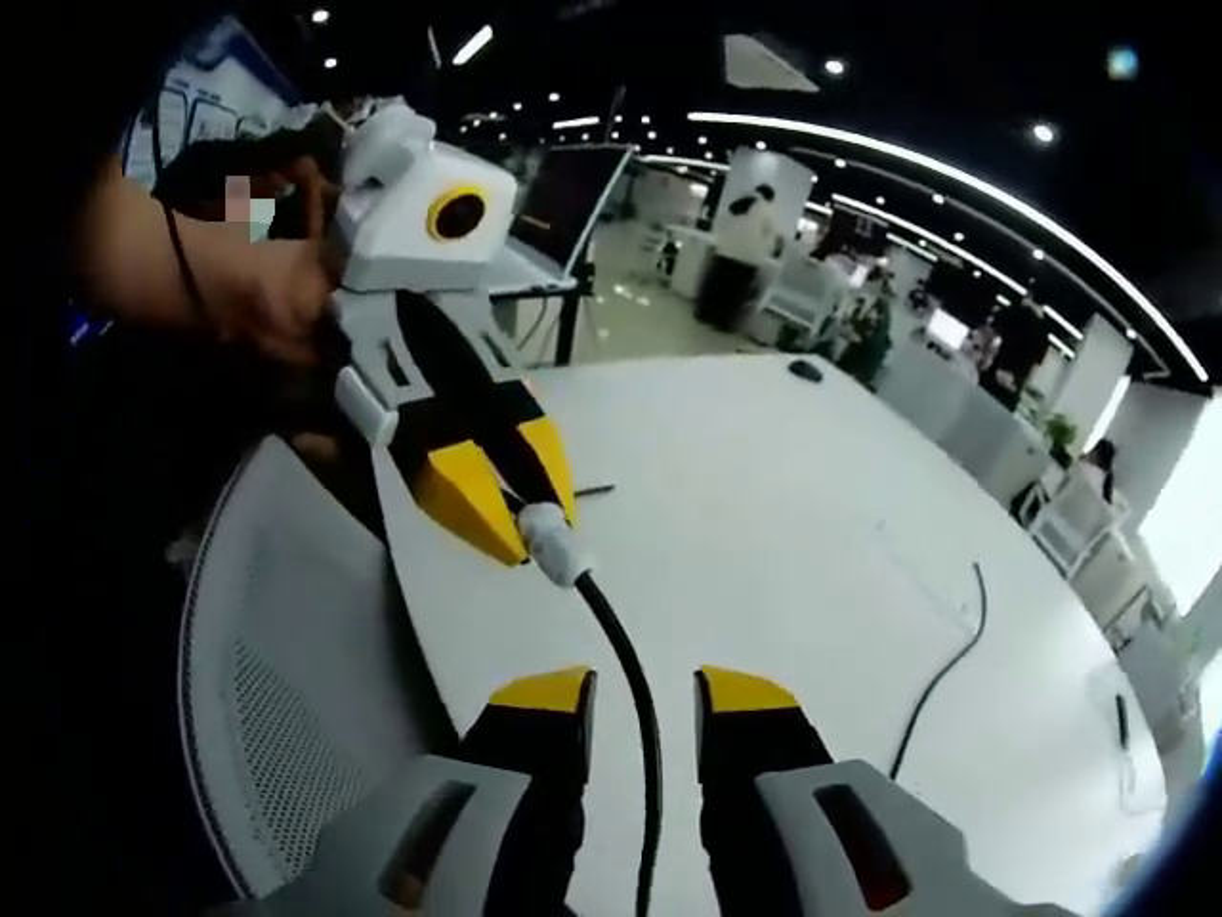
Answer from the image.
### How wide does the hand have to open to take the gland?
18 mm or so.

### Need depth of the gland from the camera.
Its depth is about 138 mm.

